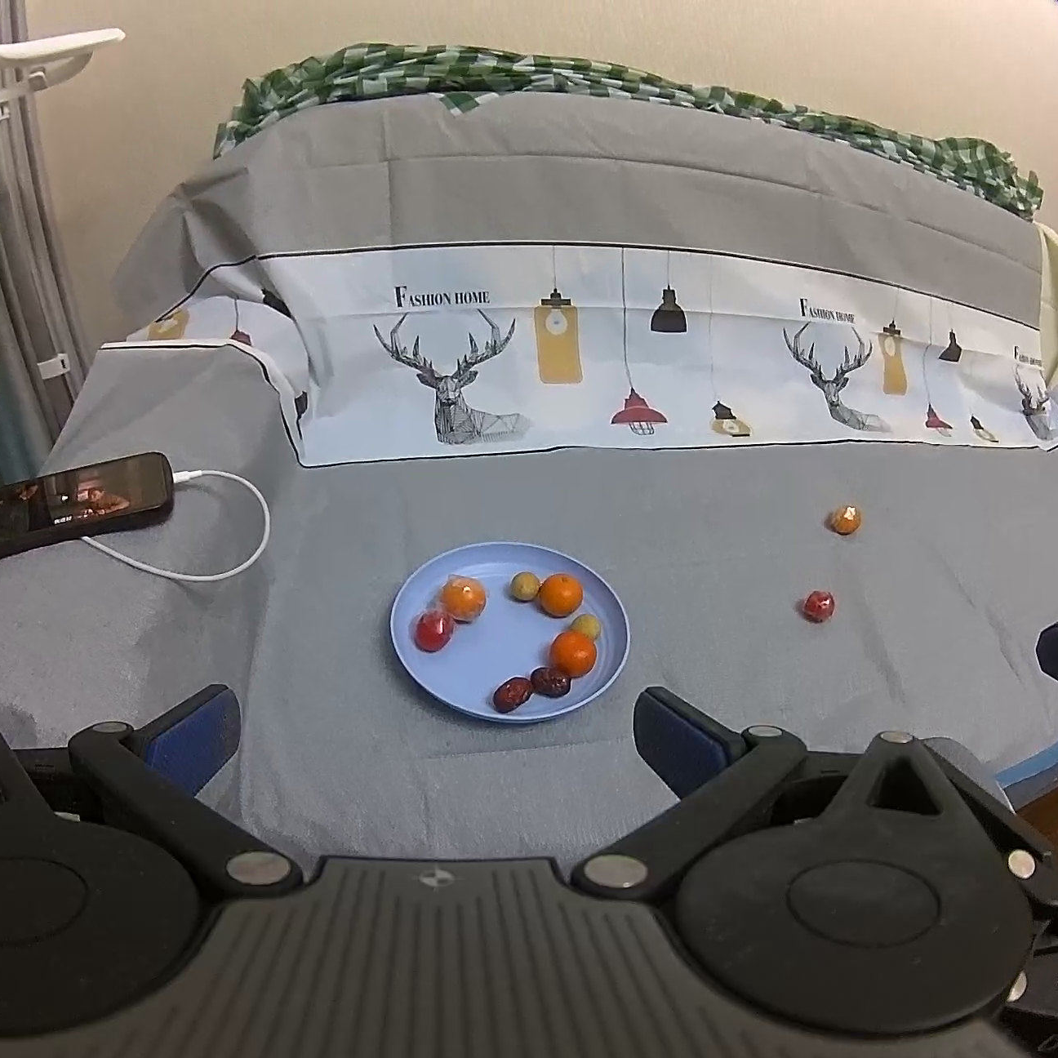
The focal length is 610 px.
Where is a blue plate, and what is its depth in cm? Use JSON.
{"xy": [427, 670], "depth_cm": 49.0}
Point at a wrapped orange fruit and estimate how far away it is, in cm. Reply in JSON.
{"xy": [845, 519], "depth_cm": 60.8}
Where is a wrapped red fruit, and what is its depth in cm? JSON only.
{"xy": [819, 606], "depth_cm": 50.7}
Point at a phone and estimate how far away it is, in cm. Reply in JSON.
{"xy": [68, 507], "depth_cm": 37.8}
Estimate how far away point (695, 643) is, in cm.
50.8
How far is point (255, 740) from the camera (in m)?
0.438
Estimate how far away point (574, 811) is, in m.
0.394
